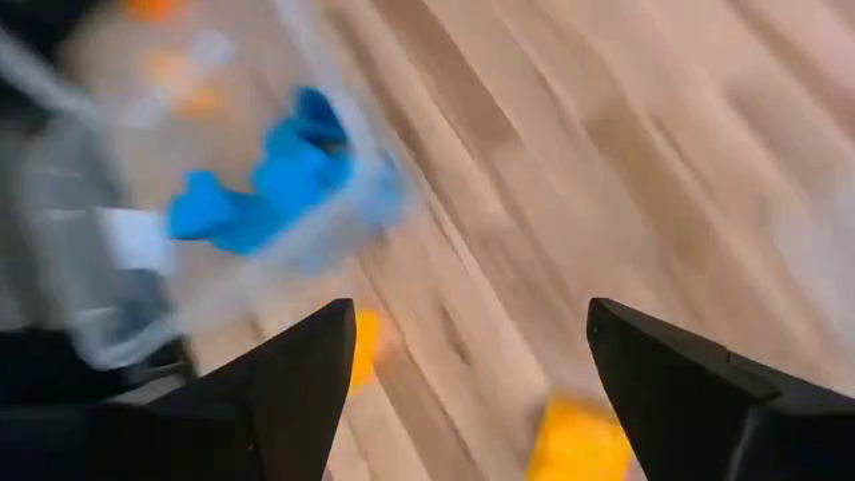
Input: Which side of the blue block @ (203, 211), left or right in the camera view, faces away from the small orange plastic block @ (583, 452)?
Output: Left
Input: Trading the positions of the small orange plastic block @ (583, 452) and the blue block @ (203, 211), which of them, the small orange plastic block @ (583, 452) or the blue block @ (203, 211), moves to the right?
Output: The blue block
